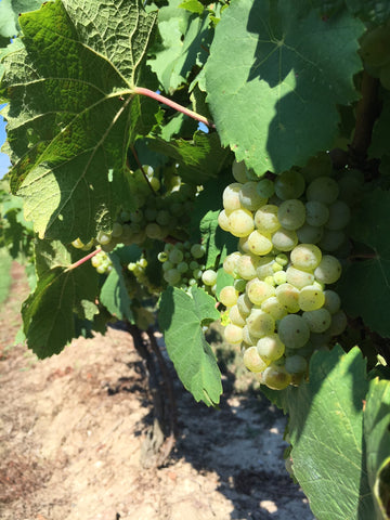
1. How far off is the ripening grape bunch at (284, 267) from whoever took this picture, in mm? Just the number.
318
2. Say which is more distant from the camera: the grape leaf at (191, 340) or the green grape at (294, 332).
grape leaf
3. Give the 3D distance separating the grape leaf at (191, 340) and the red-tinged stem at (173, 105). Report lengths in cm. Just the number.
13.8
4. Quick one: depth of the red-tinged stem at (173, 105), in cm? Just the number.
36.6
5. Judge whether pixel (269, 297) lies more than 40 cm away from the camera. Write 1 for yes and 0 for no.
0
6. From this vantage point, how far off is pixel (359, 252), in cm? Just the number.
32.5
